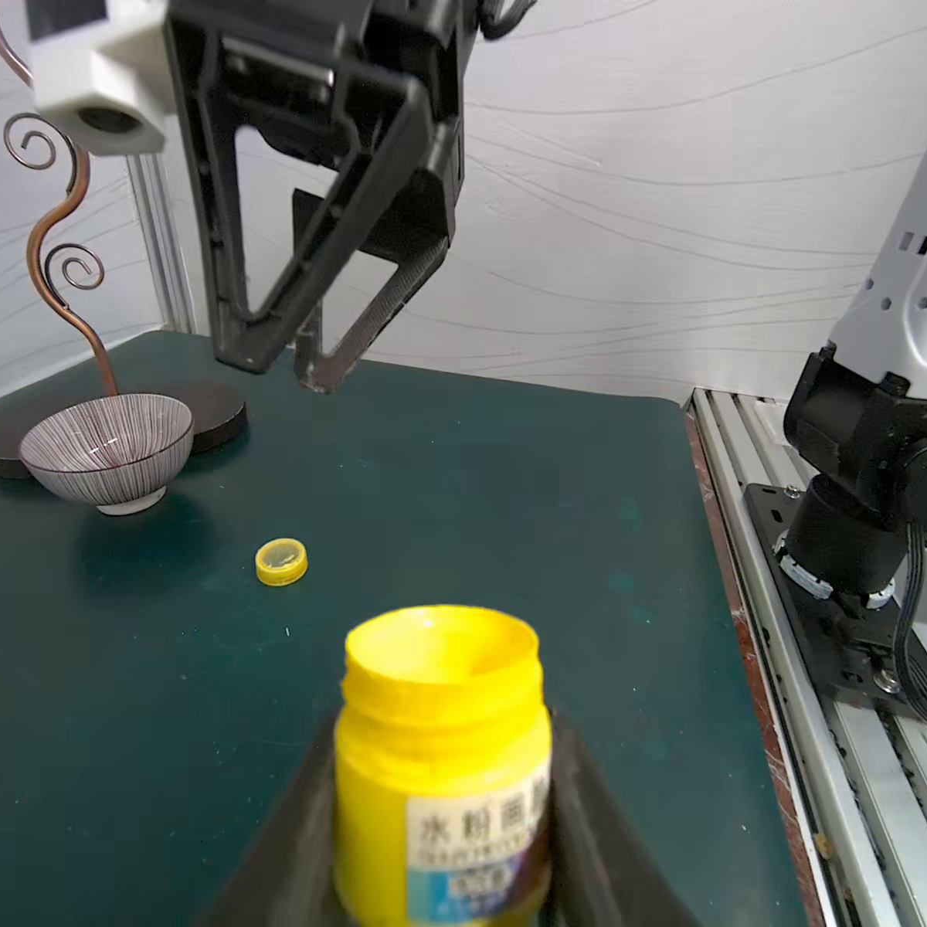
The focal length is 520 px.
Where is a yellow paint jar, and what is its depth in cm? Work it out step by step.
Location: (442, 725)
Edges: (336, 765), (549, 768)
Size in the image = sqrt((549 - 336)**2 + (768 - 765)**2) = 213 px
Real size ~ 3.0 cm
Depth = focal length * real size / size in the image = 520 * 3.0 / 213 = 7.3 cm
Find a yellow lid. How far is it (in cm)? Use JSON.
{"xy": [283, 555], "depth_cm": 34.9}
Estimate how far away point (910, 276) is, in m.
0.257
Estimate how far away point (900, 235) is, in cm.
26.7
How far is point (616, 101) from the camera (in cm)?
51.6
